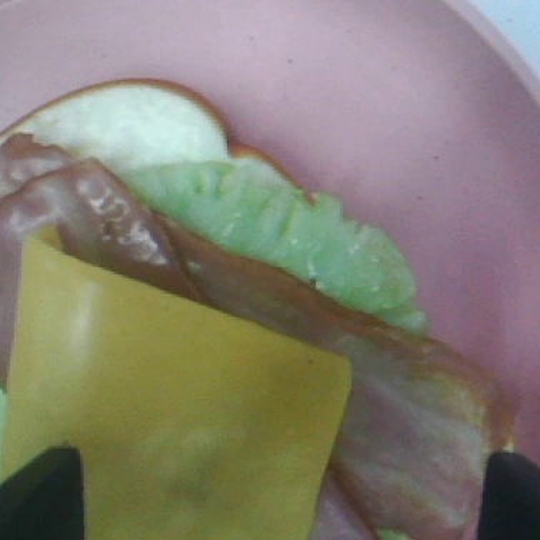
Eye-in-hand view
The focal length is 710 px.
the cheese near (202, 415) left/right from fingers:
15 millimeters to the left
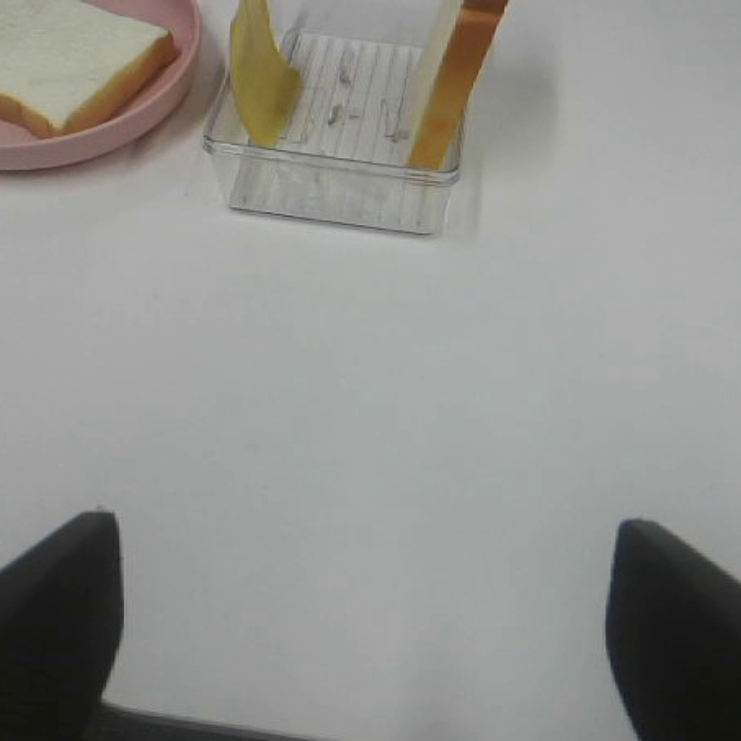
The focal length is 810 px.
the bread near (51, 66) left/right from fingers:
174 millimeters to the left
